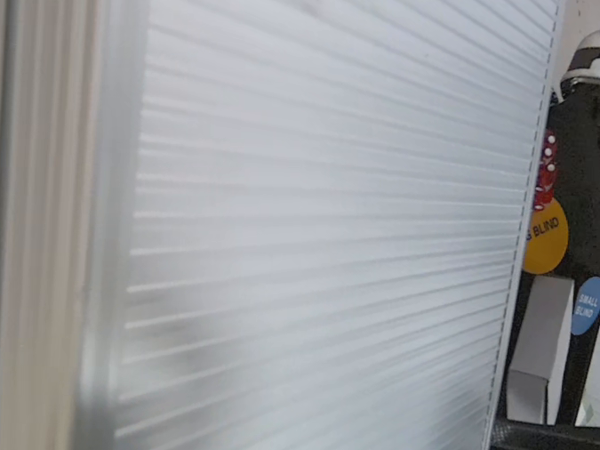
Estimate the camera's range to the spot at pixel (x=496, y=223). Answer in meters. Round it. 0.21 m
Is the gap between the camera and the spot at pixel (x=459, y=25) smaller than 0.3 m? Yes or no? yes
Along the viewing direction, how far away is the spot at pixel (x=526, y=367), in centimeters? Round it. 39 cm
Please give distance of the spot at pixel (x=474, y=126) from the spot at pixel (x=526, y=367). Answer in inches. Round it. 10 in
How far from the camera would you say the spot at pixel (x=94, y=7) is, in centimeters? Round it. 7 cm
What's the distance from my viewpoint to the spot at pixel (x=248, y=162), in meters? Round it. 0.10 m
